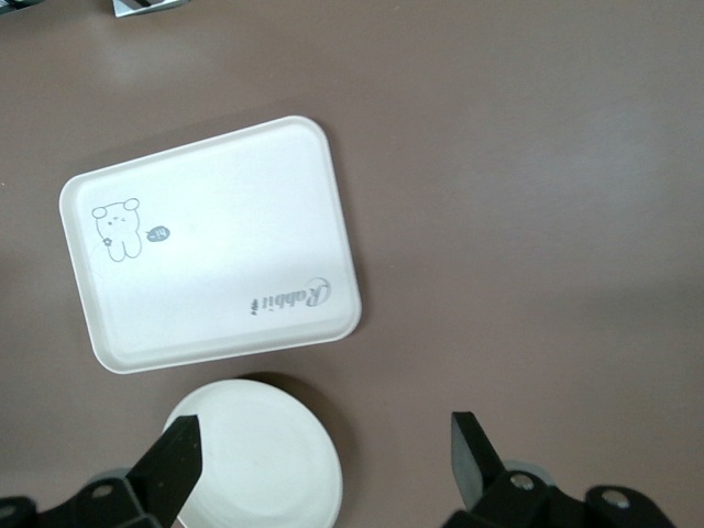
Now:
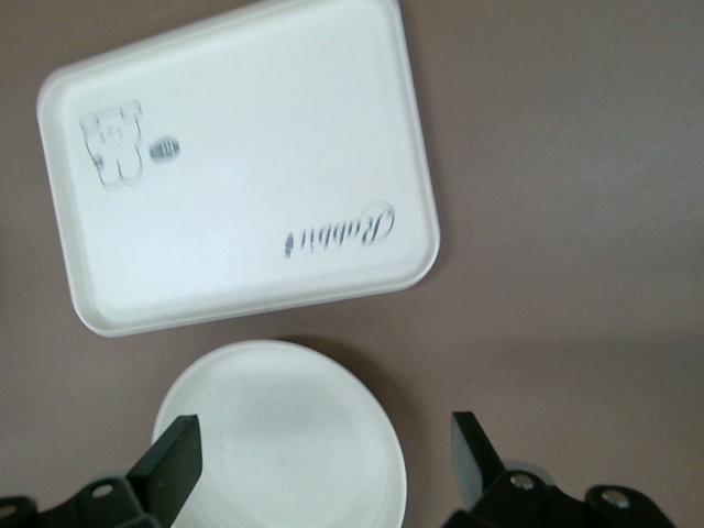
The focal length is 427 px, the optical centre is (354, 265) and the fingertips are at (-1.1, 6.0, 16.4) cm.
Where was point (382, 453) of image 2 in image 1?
[326, 456]
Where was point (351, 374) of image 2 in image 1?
[300, 403]
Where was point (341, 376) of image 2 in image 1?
[293, 404]
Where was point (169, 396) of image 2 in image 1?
[170, 420]
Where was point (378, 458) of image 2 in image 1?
[323, 459]
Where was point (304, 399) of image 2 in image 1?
[268, 419]
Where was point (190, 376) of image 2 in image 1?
[184, 405]
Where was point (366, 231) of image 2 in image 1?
[309, 298]
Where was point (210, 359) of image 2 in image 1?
[199, 392]
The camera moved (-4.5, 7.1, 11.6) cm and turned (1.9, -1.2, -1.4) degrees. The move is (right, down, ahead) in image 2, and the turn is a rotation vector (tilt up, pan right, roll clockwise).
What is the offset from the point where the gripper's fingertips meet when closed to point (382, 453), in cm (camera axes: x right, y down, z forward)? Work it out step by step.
Same point in image 1: (326, 456)
Lens distortion: small
With the camera's turn undone = (326, 456) rotated by (-1.9, 1.2, 1.4) degrees = (330, 472)
Disparity in x = 330 − 382 = -52 px
Pixels from centre = 330 − 354 = -24 px
Depth = (focal length × move right − pixels from centre × move ahead) ÷ disparity = (427 × (-4.5) − (-24) × 11.6) ÷ (-52) = (-1921.5 − (-278.4)) ÷ (-52) = -1643.1 ÷ (-52) = 31.6 cm
Right of the camera = (x − centre x) × depth ÷ focal length = (382 − 354) × 31.6 ÷ 427 = 2.1 cm
Down from the camera = (y − centre y) × depth ÷ focal length = (453 − 265) × 31.6 ÷ 427 = 13.9 cm
Offset = (right, down, depth) − fingertips = (2.1, 13.9, 31.6) − (-1.1, 6.0, 16.4) = (3.2, 7.9, 15.2) cm
If I closed now, would that point be between the fingertips? no
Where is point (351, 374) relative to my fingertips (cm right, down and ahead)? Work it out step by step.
Same point in image 1: (300, 403)
Lens distortion: small
With the camera's turn undone = (300, 403) rotated by (-1.9, 1.2, 1.4) degrees = (305, 417)
Disparity in x = 305 − 351 = -46 px
Pixels from centre = 305 − 354 = -49 px
Depth = (focal length × move right − pixels from centre × move ahead) ÷ disparity = (427 × (-4.5) − (-49) × 11.6) ÷ (-46) = (-1921.5 − (-568.4)) ÷ (-46) = -1353.1 ÷ (-46) = 29.4 cm
Right of the camera = (x − centre x) × depth ÷ focal length = (351 − 354) × 29.4 ÷ 427 = -0.2 cm
Down from the camera = (y − centre y) × depth ÷ focal length = (374 − 265) × 29.4 ÷ 427 = 7.5 cm
Offset = (right, down, depth) − fingertips = (-0.2, 7.5, 29.4) − (-1.1, 6.0, 16.4) = (0.9, 1.5, 13.0) cm
If I closed now, would that point be between the fingertips? no
